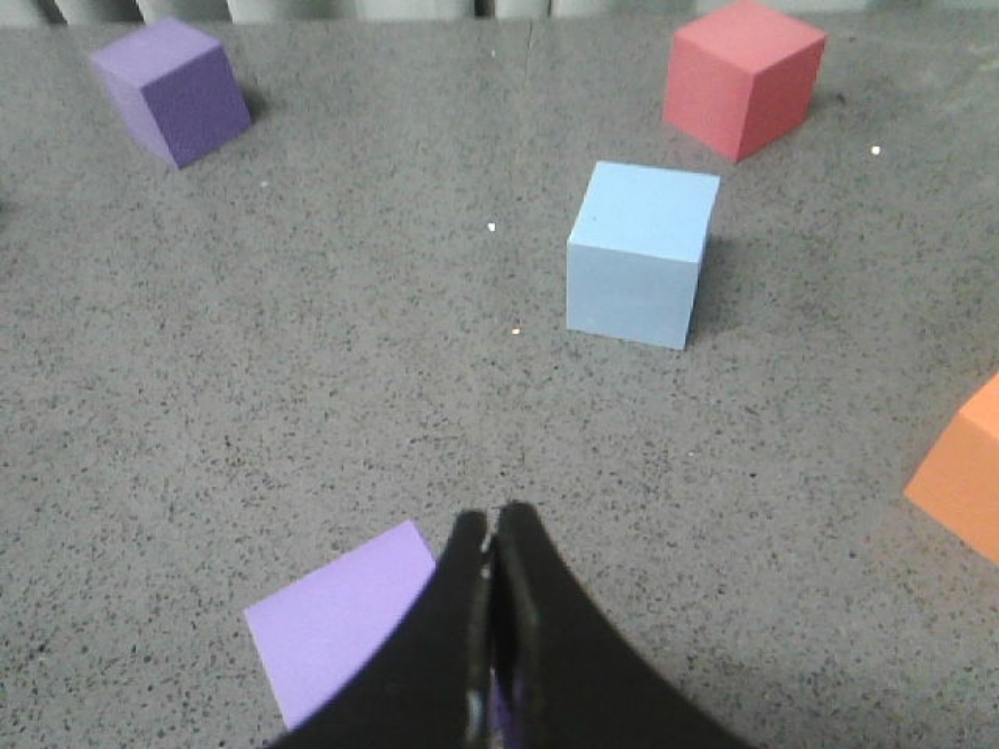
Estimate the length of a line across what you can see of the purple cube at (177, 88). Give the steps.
Physical span ≈ 7.8 cm
Opposite edges: (123, 117), (228, 62)
Span in the image = √((228 - 123)² + (117 - 62)²) = 119 px
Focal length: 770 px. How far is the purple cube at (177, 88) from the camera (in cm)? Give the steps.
Distance from the camera = focal length × physical span / span in the image = 770 × 7.8 / 119 = 50.5 cm
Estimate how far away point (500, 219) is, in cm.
44.6
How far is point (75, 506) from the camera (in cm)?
34.9
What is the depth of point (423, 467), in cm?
34.8
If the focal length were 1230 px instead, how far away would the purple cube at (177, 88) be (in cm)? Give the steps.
Distance from the camera = focal length × physical span / span in the image = 1230 × 7.8 / 119 = 80.6 cm
